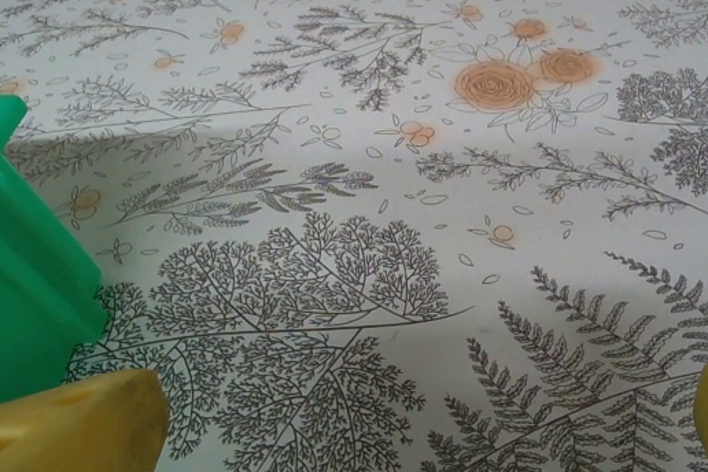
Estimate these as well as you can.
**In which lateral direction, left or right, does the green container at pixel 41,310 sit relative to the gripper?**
That's left.

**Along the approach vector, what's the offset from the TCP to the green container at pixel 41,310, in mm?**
57 mm from the fingertips.

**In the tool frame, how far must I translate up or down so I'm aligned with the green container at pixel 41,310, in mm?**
Go 27 mm down.

